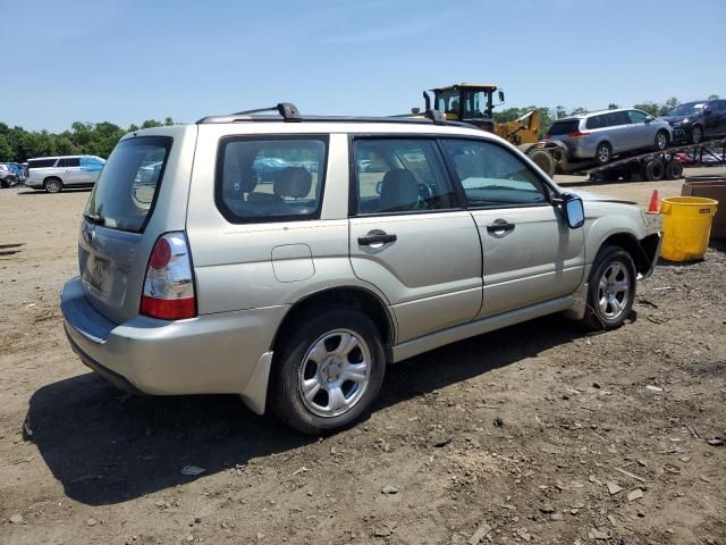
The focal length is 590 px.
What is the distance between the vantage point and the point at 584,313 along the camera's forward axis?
4.88 metres

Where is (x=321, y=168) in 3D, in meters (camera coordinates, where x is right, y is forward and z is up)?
(-0.24, 3.40, 0.60)

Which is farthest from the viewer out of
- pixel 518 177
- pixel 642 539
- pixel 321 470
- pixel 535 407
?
pixel 518 177

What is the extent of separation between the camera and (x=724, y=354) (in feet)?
14.7

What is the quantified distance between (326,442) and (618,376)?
219 centimetres

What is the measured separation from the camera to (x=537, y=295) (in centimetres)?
442

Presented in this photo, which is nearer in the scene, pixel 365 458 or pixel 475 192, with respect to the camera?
pixel 365 458

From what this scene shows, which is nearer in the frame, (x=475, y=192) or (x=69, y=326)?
(x=69, y=326)

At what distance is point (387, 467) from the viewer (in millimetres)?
3129

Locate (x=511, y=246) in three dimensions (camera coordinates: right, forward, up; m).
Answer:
(1.04, 4.15, 0.18)

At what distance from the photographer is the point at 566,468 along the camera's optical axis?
3.04 m

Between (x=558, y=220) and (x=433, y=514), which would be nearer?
(x=433, y=514)

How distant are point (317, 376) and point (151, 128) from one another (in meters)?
1.72

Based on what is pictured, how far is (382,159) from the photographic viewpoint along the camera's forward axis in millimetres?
3709

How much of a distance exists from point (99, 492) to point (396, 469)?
1505 millimetres

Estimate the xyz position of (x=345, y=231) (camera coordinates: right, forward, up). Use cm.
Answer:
(-10, 334, 23)

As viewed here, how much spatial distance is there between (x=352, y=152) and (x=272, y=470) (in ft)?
6.07

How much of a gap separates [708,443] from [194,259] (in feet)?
9.58

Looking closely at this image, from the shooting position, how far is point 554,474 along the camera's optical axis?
3.00m

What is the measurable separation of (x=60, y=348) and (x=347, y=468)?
3221 millimetres

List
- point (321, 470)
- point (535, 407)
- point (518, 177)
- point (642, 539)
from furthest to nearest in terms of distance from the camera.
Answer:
point (518, 177) > point (535, 407) > point (321, 470) > point (642, 539)

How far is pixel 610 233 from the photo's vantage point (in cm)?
487

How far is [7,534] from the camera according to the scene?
2.67 metres
